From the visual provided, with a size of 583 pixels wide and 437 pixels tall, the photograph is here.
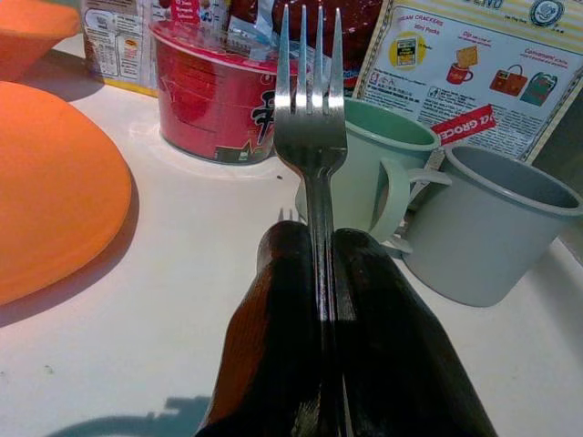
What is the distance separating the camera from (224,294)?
7.56 inches

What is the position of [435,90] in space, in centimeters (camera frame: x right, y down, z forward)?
(10.8, -9.3, 27.7)

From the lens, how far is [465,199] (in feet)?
0.70

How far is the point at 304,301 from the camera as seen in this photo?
6.7 centimetres

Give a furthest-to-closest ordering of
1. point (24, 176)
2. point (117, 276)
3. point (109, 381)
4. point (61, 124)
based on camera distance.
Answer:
1. point (61, 124)
2. point (24, 176)
3. point (117, 276)
4. point (109, 381)

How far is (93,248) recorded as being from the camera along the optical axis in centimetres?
17.3

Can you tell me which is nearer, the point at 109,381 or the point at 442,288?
the point at 109,381

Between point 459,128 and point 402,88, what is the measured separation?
0.05 metres

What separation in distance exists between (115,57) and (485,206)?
1.226 feet

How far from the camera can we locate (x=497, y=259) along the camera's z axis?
219 mm

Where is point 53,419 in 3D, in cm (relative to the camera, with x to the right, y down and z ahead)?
(-8.0, 6.9, 12.5)

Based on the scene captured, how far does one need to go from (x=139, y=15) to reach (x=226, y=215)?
9.54 inches

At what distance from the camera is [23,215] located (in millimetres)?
192

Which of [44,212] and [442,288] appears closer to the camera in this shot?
[44,212]

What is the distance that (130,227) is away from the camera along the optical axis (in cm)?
21.6

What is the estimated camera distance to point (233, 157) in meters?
0.31

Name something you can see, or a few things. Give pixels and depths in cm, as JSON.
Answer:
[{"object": "silver fork", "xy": [310, 100], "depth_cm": 13.7}]

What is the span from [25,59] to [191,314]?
27.6 cm
